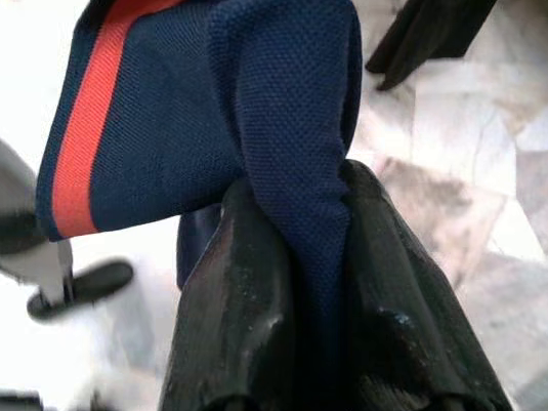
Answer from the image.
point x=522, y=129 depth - 1145 mm
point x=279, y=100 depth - 63 mm
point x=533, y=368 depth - 907 mm
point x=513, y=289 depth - 966 mm
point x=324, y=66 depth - 63 mm
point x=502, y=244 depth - 1003 mm
